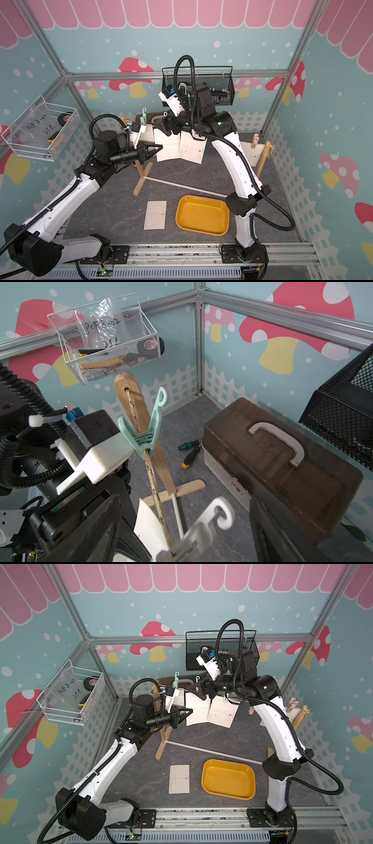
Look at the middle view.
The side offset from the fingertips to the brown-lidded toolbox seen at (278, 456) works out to 21.6cm right.
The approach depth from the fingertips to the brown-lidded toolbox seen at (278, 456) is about 22.4cm.
